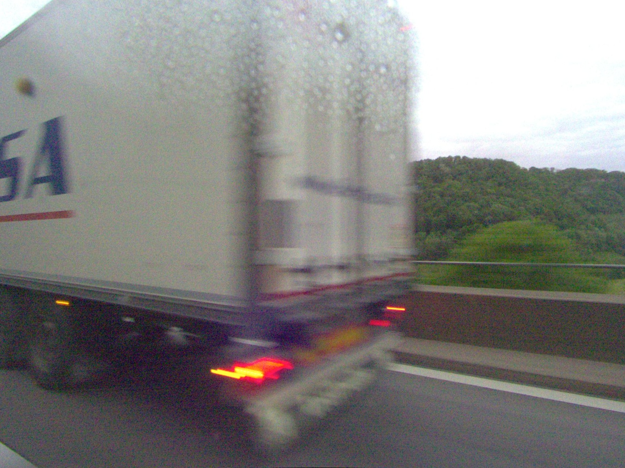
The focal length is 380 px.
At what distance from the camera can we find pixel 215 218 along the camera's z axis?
8.40ft

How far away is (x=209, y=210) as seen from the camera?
8.51ft

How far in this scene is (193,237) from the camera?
2670 millimetres

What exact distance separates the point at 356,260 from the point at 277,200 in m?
0.61

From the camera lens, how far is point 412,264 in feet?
9.43

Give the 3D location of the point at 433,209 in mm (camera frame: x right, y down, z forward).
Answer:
(1072, -210, 3386)

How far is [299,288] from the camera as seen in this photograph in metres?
2.16

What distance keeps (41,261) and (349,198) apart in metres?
3.70

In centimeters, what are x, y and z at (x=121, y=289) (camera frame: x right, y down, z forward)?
(-158, 44, 319)

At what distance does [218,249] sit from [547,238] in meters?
18.6

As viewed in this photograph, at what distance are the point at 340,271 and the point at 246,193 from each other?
32.3 inches

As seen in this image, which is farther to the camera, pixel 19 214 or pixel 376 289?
pixel 19 214

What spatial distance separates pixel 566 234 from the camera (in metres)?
18.1

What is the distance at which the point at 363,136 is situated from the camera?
82.4 inches

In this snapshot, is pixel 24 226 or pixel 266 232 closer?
pixel 266 232

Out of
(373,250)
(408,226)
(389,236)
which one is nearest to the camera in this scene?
(373,250)

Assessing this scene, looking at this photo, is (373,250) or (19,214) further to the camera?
(19,214)

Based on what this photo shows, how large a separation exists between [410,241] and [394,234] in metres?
0.41

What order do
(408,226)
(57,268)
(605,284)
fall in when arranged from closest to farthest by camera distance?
(408,226), (57,268), (605,284)

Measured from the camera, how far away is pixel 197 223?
266 centimetres

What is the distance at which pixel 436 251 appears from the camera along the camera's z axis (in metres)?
3.40

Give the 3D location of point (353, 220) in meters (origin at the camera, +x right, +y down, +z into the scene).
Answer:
(0.21, -0.07, 2.00)

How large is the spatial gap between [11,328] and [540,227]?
20292mm
